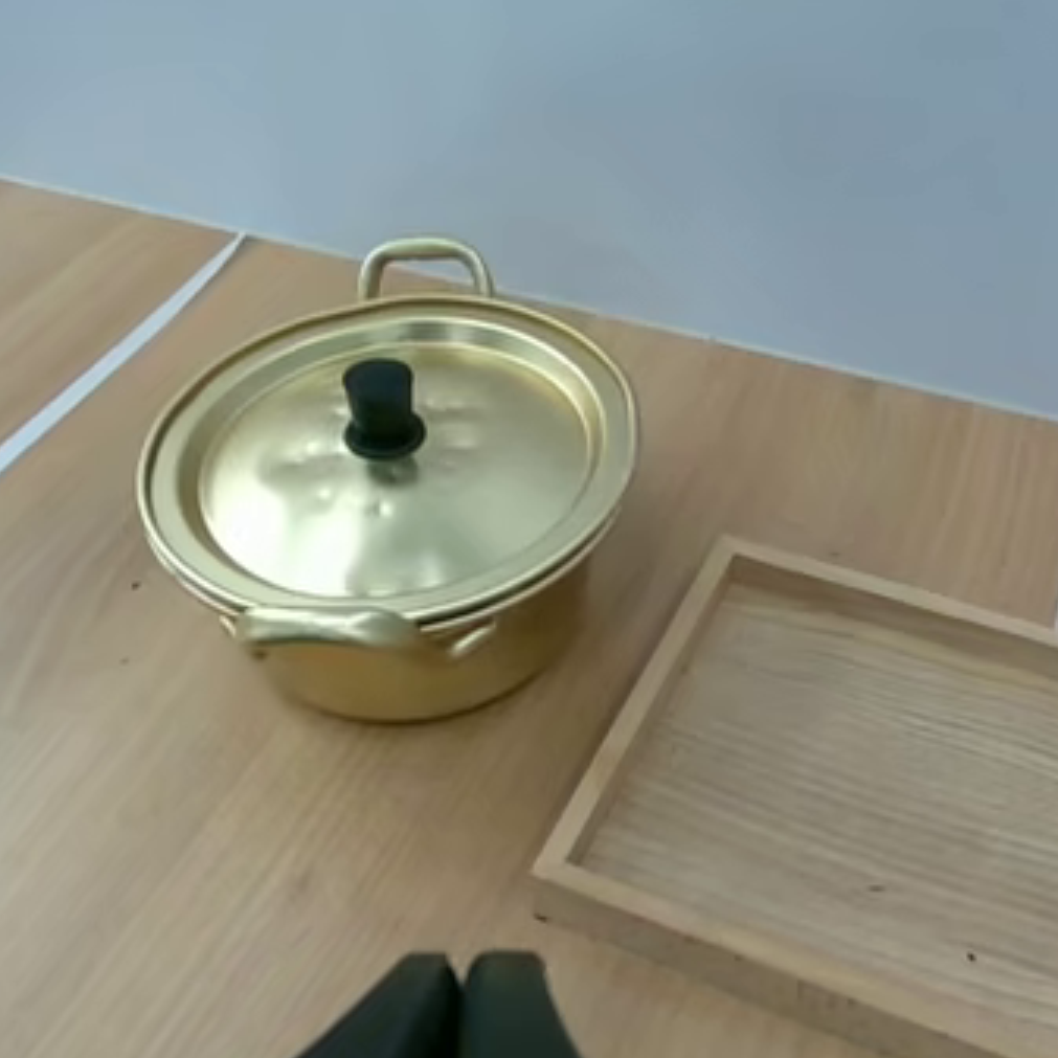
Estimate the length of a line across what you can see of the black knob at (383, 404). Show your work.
True span ≈ 3.1 cm
Edges: (381, 358), (387, 455)
Span in pixels = √((387 - 381)² + (455 - 358)²) = 97 px
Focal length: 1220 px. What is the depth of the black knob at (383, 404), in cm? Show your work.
Depth = focal length × true span / span in pixels = 1220 × 3.1 / 97 = 39.0 cm
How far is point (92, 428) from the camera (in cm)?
54.3
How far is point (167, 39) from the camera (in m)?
0.574
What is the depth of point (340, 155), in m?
0.584
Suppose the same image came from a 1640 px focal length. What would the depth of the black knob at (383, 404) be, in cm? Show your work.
Depth = focal length × true span / span in pixels = 1640 × 3.1 / 97 = 52.4 cm
